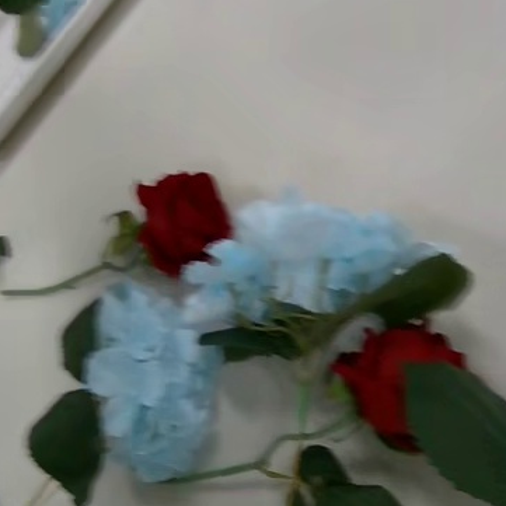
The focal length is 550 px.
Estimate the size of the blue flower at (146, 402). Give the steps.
Actual size ≈ 14.1 cm
Edges: (131, 469), (169, 301)
Apparent size = sqrt((169 - 131)^2 + (469 - 301)^2) = 172 px
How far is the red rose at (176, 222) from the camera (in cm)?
46.2
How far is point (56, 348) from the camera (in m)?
0.553
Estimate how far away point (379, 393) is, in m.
0.301
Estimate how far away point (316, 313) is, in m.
0.325
